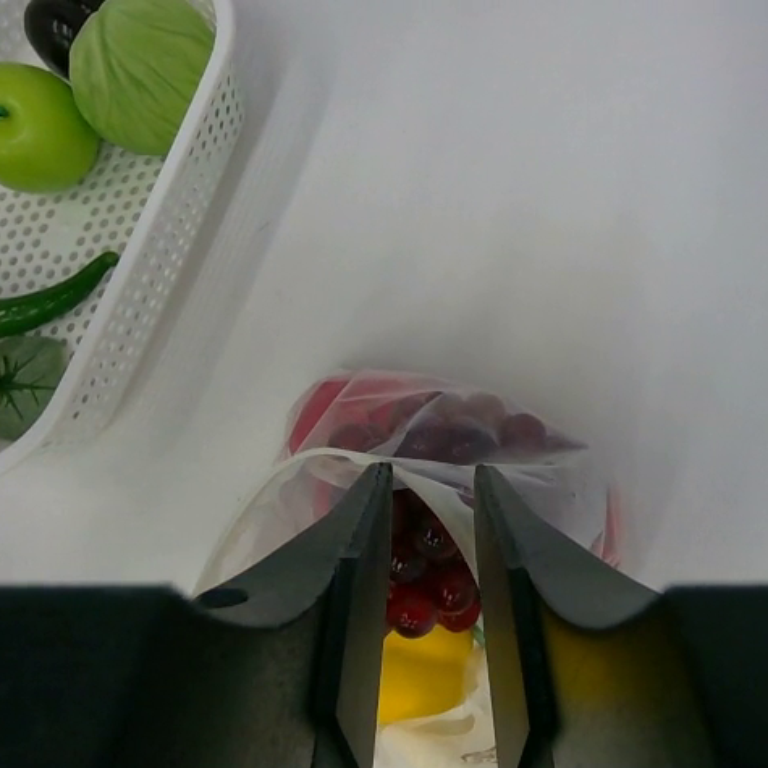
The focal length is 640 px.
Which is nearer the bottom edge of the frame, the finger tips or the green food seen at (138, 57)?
The finger tips.
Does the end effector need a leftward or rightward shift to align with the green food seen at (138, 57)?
left
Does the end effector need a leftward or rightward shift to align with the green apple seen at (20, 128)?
left
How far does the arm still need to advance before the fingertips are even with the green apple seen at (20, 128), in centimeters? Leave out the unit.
29.7
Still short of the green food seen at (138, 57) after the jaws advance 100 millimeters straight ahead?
Yes.
